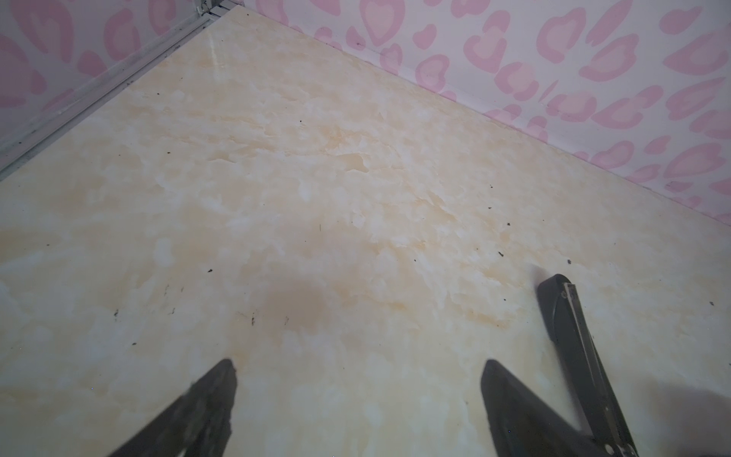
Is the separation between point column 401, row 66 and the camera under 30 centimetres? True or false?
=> false
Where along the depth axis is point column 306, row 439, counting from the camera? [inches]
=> 7.1 inches
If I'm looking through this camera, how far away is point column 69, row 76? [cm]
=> 30.8 centimetres
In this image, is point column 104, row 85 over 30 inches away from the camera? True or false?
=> false
